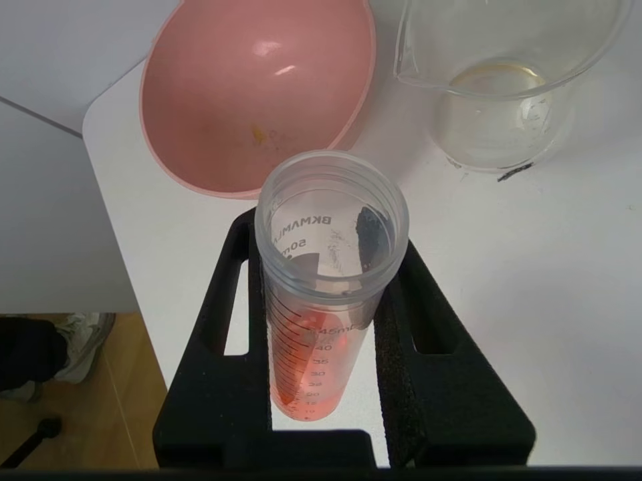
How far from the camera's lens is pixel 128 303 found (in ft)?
3.03

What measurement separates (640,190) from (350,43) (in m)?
0.18

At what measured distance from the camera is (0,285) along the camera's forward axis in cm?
57.9

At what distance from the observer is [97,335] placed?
1.22 m

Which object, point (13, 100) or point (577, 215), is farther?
point (13, 100)

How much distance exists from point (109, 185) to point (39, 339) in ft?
3.08

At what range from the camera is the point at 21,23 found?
0.28m

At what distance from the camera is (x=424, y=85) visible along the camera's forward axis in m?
0.29

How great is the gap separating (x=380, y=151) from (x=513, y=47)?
3.99 inches

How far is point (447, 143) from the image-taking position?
10.99 inches

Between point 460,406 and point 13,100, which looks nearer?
point 460,406

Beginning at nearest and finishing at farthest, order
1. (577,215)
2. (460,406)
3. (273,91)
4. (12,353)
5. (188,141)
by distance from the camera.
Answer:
(460,406)
(577,215)
(188,141)
(273,91)
(12,353)

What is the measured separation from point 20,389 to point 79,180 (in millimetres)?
1178

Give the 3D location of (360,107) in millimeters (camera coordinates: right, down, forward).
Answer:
(19, -67, 220)

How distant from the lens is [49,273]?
0.62 m

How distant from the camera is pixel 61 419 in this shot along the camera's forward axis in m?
1.27

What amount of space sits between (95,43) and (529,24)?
12.38 inches

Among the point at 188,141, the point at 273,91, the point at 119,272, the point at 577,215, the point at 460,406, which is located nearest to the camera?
the point at 460,406

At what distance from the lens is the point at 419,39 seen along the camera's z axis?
0.29 m

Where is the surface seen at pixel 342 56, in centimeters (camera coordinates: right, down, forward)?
(1.3, -11.9, 28.1)

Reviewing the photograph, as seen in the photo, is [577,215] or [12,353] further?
[12,353]

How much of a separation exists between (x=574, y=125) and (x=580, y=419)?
0.16 m

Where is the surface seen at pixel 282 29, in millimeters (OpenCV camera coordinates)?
(-27, -146, 294)
